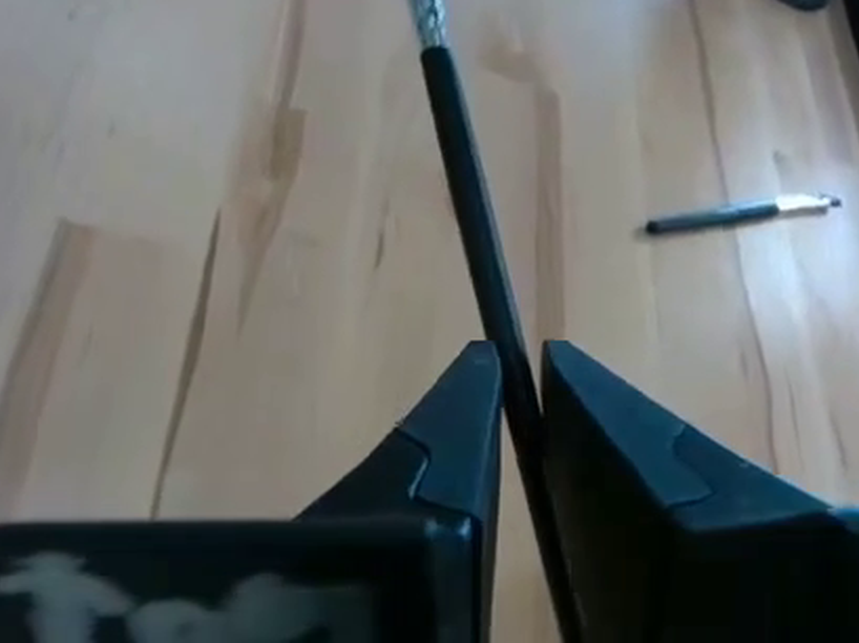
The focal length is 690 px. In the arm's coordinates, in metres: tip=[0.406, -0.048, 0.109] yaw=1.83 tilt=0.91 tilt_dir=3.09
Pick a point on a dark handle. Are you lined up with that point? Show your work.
Dark handle: pixel (471, 232)
Going straight down, the gripper lands at: (355, 495)
Gap right in the picture ≈ -0.012 m (measured parallel to the ground, though from here the point appears right of the landing spot)
Gap up in the picture ≈ 0.023 m
Picture right, in the arm's axes = (cos(yaw), sin(yaw)) = (cos(1.83), sin(1.83)) = (-0.256, 0.967)
Picture up, in the arm's axes = (-sin(yaw), cos(yaw)) = (-0.967, -0.256)
Move = gap right × picture right + gap up × picture up = -0.012 × (-0.256, 0.967) + 0.023 × (-0.967, -0.256) = (-0.019, -0.017) m
New position = tip + move = (0.406, -0.048) + (-0.019, -0.017) = (0.387, -0.065) m
Distance to move = √((-0.019)² + (-0.017)²) = 0.025 m
Lined up (within 0.02 m)? 0.025 ≥ 0.02, so no
